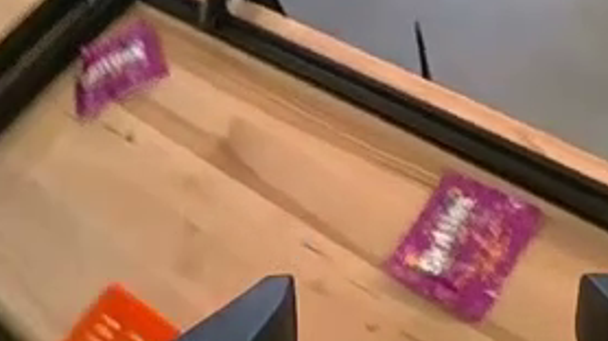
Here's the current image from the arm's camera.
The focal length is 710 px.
- 3D dist the point at (344, 180) to the point at (259, 121): 3.7 inches.
- measured depth of the point at (370, 114): 20.7 inches.
- lens-to-point at (167, 53) distance: 25.0 inches.
- the point at (370, 114)–the point at (110, 193) distance: 8.3 inches.
